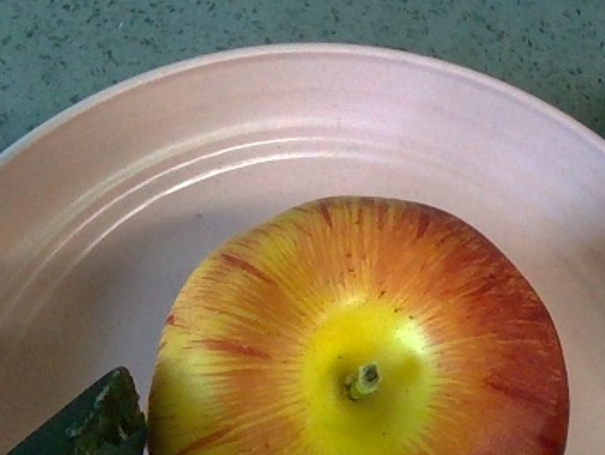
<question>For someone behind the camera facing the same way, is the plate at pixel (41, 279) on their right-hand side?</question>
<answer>no</answer>
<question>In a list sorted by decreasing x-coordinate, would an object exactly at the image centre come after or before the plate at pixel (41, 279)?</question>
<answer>before</answer>
